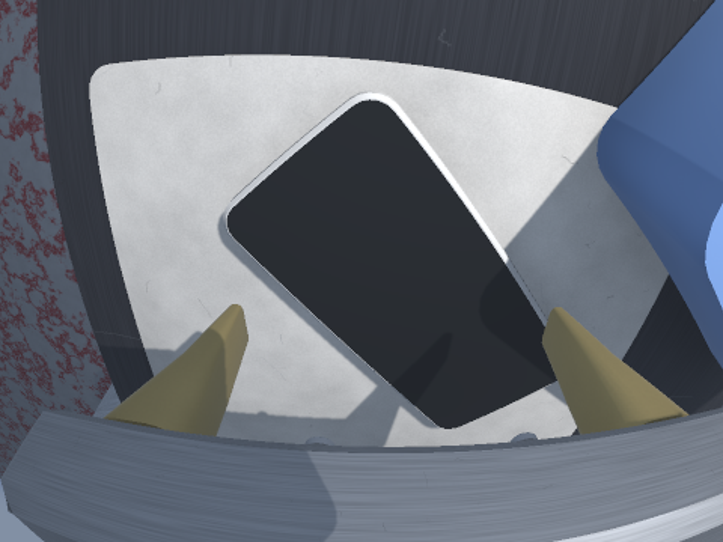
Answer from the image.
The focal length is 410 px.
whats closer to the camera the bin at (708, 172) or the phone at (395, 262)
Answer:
the bin
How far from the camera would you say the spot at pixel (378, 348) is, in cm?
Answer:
17.3 cm.
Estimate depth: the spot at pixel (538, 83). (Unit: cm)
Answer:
Depth: 12.0 cm.
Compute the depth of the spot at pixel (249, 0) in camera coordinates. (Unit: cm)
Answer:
Its depth is about 10.9 cm.
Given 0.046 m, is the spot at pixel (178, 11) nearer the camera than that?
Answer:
no
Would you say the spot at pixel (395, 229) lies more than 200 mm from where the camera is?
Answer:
no
